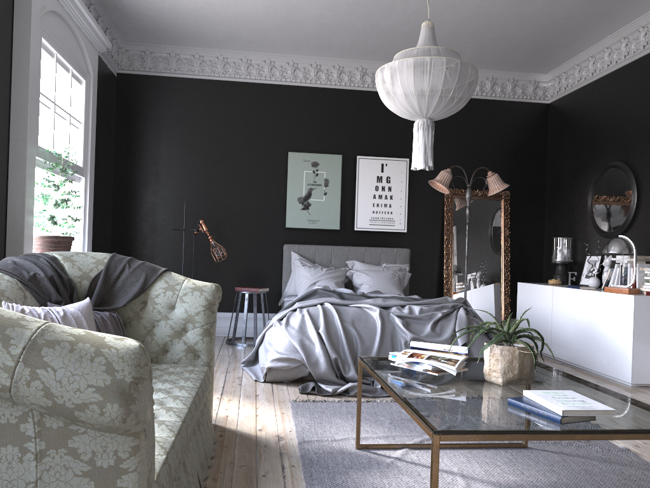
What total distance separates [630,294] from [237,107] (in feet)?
17.6

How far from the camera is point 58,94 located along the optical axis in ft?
17.0

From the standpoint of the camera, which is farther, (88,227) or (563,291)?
(563,291)

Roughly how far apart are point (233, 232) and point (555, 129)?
15.9 feet

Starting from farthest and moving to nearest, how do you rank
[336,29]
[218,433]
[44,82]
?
[336,29] → [44,82] → [218,433]

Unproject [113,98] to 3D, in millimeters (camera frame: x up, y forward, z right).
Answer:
(2078, 7483, -2806)

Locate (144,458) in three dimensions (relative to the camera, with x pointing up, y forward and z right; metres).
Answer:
(-0.55, 1.52, -0.49)

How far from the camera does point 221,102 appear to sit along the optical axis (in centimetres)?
776

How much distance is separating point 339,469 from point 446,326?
2550 mm

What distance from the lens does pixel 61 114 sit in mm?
5276

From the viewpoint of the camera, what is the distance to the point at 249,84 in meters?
7.80

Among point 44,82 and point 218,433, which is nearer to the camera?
point 218,433

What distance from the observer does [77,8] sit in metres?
5.27

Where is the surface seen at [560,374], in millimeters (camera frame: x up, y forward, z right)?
(-647, 3053, 1279)

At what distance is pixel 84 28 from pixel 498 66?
5392 millimetres

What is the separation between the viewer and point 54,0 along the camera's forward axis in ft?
15.9

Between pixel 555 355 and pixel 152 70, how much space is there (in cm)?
634

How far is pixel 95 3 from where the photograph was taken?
20.3 ft

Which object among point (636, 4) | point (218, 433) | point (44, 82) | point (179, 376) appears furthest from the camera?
point (636, 4)

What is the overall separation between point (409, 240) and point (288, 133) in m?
2.29

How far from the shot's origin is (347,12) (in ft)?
20.8

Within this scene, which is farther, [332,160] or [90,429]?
[332,160]

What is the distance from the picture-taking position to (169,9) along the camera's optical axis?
6.42 metres
